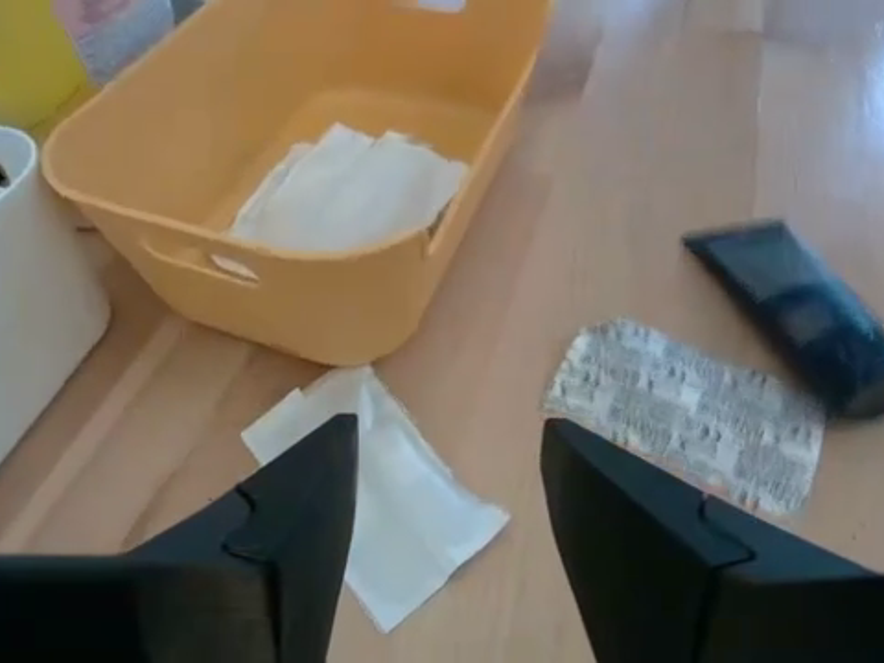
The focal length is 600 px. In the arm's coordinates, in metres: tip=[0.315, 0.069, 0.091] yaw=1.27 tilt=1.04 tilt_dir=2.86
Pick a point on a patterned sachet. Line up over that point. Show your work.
Patterned sachet: pixel (686, 413)
Going straight down, the gripper lands at: (439, 599)
Error right in the picture ≈ 0.093 m
Error up in the picture ≈ 0.061 m
Picture right, in the arm's axes = (cos(yaw), sin(yaw)) = (cos(1.27), sin(1.27)) = (0.296, 0.955)
Picture up, in the arm's axes = (-sin(yaw), cos(yaw)) = (-0.955, 0.296)
Move = error right × picture right + error up × picture up = 0.093 × (0.296, 0.955) + 0.061 × (-0.955, 0.296) = (-0.031, 0.107) m
Target = tip + move = (0.315, 0.069) + (-0.031, 0.107) = (0.284, 0.176) m
Distance to move = √((-0.031)² + 0.107²) = 0.111 m
Lined up already (within 0.02 m)? 0.111 ≥ 0.02, so no
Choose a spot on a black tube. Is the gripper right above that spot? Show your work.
Black tube: pixel (805, 341)
Going straight down, the gripper lands at: (439, 599)
Error right in the picture ≈ 0.138 m
Error up in the picture ≈ 0.082 m
Picture right, in the arm's axes = (cos(yaw), sin(yaw)) = (cos(1.27), sin(1.27)) = (0.296, 0.955)
Picture up, in the arm's axes = (-sin(yaw), cos(yaw)) = (-0.955, 0.296)
Move = error right × picture right + error up × picture up = 0.138 × (0.296, 0.955) + 0.082 × (-0.955, 0.296) = (-0.037, 0.156) m
Target = tip + move = (0.315, 0.069) + (-0.037, 0.156) = (0.278, 0.225) m
Distance to move = √((-0.037)² + 0.156²) = 0.160 m
Lined up (within 0.02 m)? 0.160 ≥ 0.02, so no
